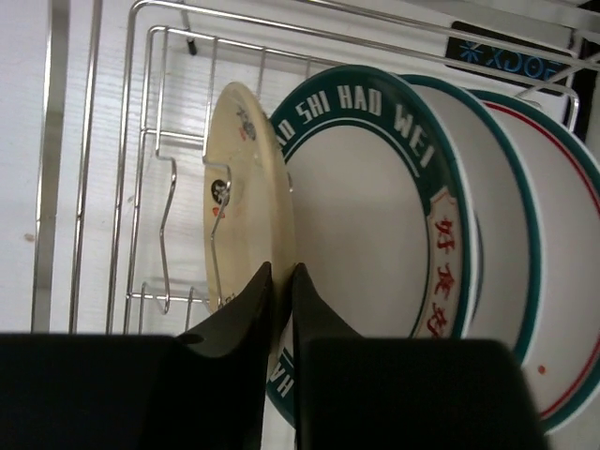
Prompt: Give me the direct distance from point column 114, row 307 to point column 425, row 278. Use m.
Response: Around 0.229m.

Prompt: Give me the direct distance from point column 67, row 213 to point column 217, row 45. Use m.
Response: Around 0.157m.

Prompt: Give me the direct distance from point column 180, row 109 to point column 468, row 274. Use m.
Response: Around 0.219m.

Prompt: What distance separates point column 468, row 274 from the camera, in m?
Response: Around 0.115m.

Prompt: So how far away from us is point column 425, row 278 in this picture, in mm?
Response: Around 138mm.

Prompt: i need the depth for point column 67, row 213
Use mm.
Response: Around 255mm.

